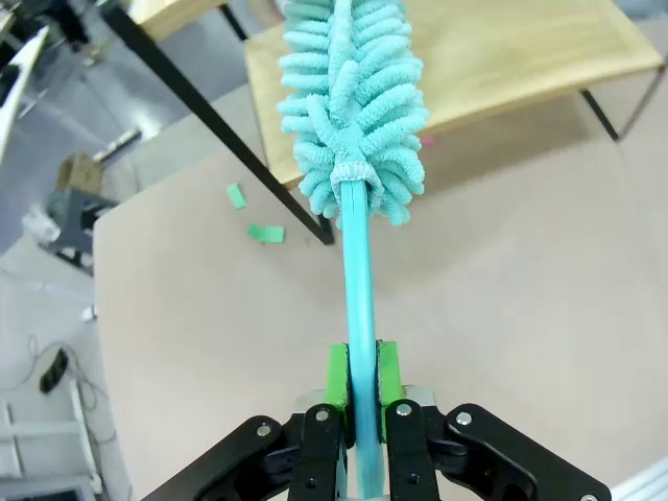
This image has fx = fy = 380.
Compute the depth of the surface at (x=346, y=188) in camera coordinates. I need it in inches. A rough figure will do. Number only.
5
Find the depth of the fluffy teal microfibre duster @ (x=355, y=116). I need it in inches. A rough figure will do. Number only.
5
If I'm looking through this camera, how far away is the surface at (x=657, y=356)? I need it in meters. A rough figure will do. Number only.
0.31
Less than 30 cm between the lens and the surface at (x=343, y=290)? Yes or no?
no
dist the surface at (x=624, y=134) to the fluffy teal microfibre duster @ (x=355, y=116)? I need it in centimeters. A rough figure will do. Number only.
45
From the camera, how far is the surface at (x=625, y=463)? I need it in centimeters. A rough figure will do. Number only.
29
